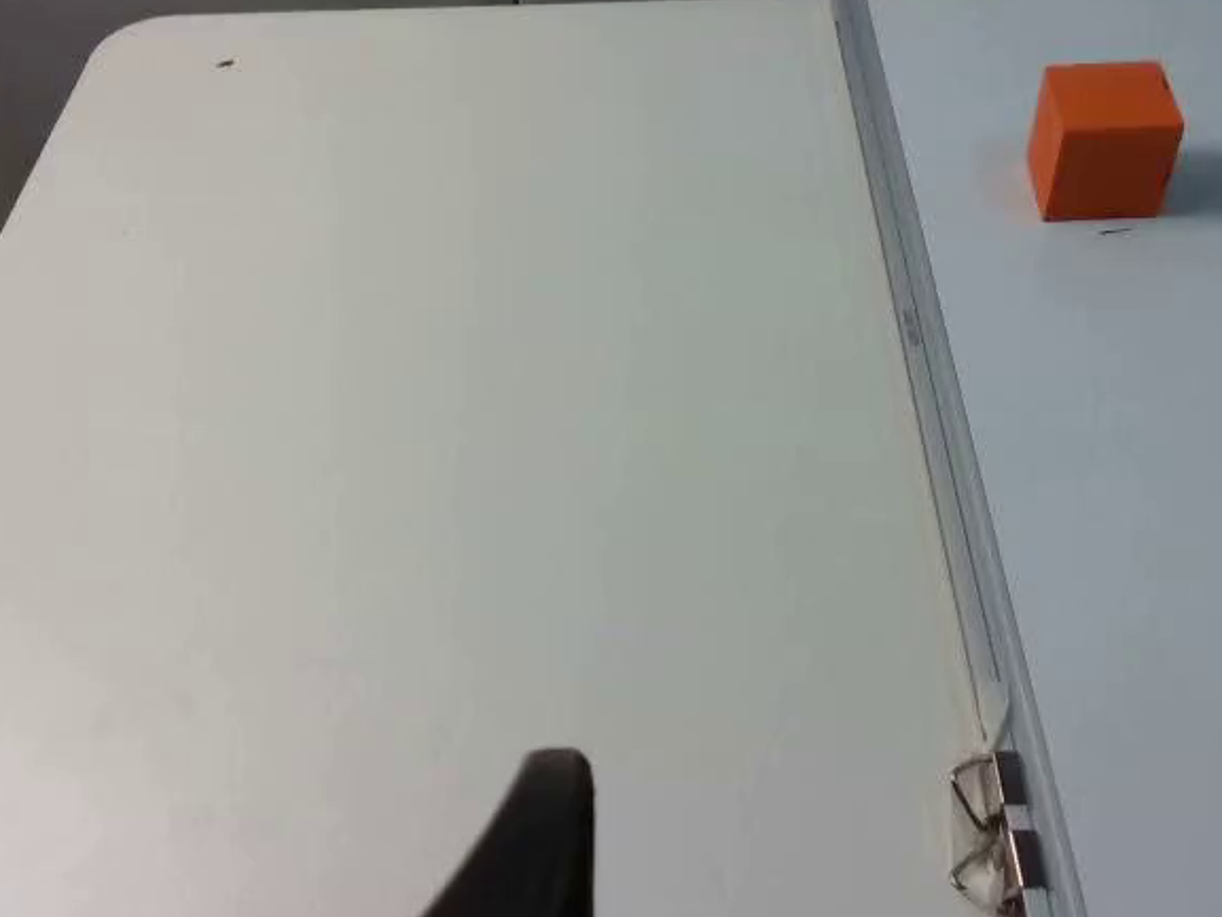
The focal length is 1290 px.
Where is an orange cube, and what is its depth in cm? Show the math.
Location: (1102, 138)
Edge pixels: (1102, 61), (1108, 218)
Apparent span = sqrt((1108 - 1102)**2 + (218 - 61)**2) = 157 px
Real span ~ 6.7 cm
Distance = focal length * real span / apparent span = 1290 * 6.7 / 157 = 55.1 cm
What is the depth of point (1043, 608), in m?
0.45
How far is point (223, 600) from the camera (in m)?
0.47
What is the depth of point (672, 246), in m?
0.59
